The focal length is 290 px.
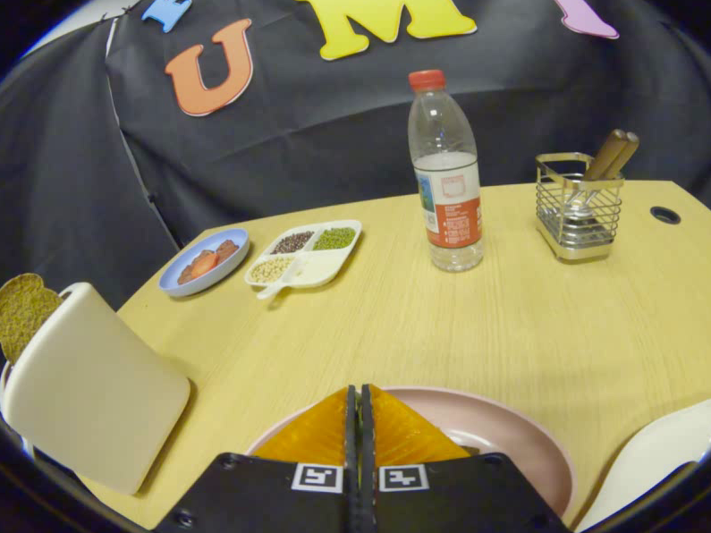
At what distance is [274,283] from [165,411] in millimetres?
229

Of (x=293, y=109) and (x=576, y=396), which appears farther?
(x=293, y=109)

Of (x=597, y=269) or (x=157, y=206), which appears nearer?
(x=597, y=269)

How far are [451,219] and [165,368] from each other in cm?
32.6

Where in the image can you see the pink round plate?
[506,435]

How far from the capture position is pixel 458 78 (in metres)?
0.455

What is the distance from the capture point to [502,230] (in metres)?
0.353

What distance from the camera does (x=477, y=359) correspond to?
0.206 m

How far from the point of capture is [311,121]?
599 mm

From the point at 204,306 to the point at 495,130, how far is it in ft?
2.255

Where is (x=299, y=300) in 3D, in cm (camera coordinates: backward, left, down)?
(-34.6, 6.9, 4.8)

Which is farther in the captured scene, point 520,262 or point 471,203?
point 520,262

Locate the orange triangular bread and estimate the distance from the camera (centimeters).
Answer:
[336,431], 9.6 centimeters

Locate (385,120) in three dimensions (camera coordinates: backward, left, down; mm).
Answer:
(-562, -61, -373)

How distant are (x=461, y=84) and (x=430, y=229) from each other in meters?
0.456

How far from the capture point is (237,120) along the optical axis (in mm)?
626

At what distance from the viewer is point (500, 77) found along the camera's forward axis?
0.421 metres

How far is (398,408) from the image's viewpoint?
0.116 meters

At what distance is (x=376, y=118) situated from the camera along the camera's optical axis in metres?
0.564
